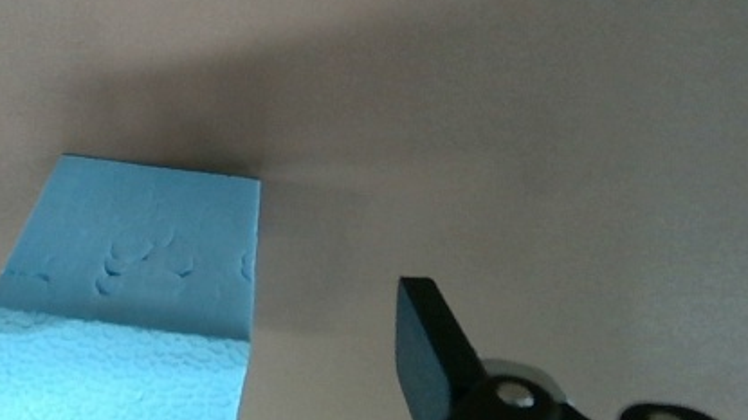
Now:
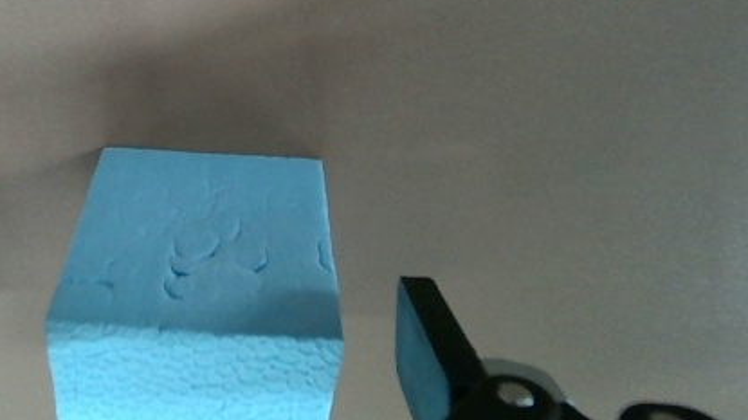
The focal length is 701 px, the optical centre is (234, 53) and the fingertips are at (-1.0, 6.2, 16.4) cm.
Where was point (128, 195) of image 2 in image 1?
[76, 199]
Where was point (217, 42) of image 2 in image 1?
[169, 66]
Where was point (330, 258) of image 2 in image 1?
[251, 269]
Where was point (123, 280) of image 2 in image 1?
[59, 275]
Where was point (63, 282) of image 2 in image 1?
[5, 273]
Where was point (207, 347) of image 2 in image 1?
[127, 340]
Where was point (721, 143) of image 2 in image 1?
[630, 189]
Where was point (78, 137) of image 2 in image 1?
[38, 144]
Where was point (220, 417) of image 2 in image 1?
[139, 407]
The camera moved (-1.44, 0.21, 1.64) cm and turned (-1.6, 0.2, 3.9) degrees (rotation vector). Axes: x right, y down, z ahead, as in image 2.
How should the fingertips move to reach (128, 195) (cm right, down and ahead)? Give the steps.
Match in image 1: (76, 199)
Lens distortion: small
Without the rotation = (76, 199) rotated by (1.6, -0.2, -3.9) degrees = (84, 189)
Disparity in x = 84 - 128 = -44 px
Pixels from centre = 84 - 234 = -150 px
Depth = (focal length × move right - pixels from centre × move ahead) / disparity = (701 × (-1.44) - (-150) × 1.64) / (-44) = (-1009.44 - (-246)) / (-44) = -763.44 / (-44) = 17.4 cm
Right of the camera = (x - centre x) × depth / focal length = (128 - 234) × 17.4 / 701 = -2.6 cm
Down from the camera = (y - centre y) × depth / focal length = (195 - 53) × 17.4 / 701 = 3.5 cm
From the fingertips = (right, down, depth) - fingertips = (-2.6, 3.5, 17.4) - (-1.0, 6.2, 16.4) = (-1.6, -2.7, 1.0) cm
Would closing now pinch that exact spot? no
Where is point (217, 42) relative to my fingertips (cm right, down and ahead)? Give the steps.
Match in image 1: (169, 66)
Lens distortion: small
Without the rotation = (169, 66) rotated by (1.6, -0.2, -3.9) degrees = (167, 51)
Disparity in x = 167 - 217 = -50 px
Pixels from centre = 167 - 234 = -67 px
Depth = (focal length × move right - pixels from centre × move ahead) / disparity = (701 × (-1.44) - (-67) × 1.64) / (-50) = (-1009.44 - (-109.88)) / (-50) = -899.56 / (-50) = 18.0 cm
Right of the camera = (x - centre x) × depth / focal length = (217 - 234) × 18.0 / 701 = -0.4 cm
Down from the camera = (y - centre y) × depth / focal length = (42 - 53) × 18.0 / 701 = -0.3 cm
From the fingertips = (right, down, depth) - fingertips = (-0.4, -0.3, 18.0) - (-1.0, 6.2, 16.4) = (0.6, -6.5, 1.6) cm
Would closing now pinch that exact spot? no
